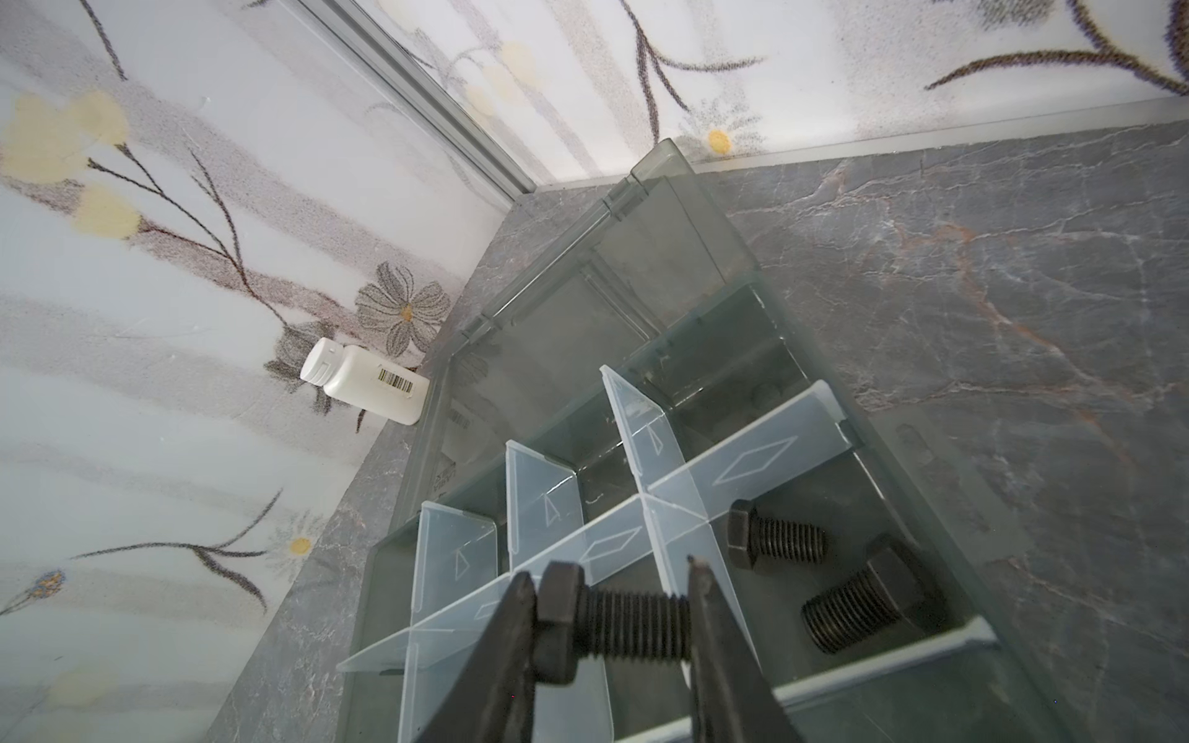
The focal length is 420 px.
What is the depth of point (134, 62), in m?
0.350
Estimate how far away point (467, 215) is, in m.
0.541
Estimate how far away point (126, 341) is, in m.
0.381
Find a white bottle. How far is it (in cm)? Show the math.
Position in the image: (357, 375)
Edge pixels: (355, 405), (375, 354)
Size in the image = √((375 - 355)² + (405 - 354)²) = 55 px
Physical size ≈ 4.9 cm
Depth = focal length × physical size / size in the image = 420 × 4.9 / 55 = 37.4 cm
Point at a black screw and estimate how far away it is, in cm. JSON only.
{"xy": [757, 535], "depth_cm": 16.1}
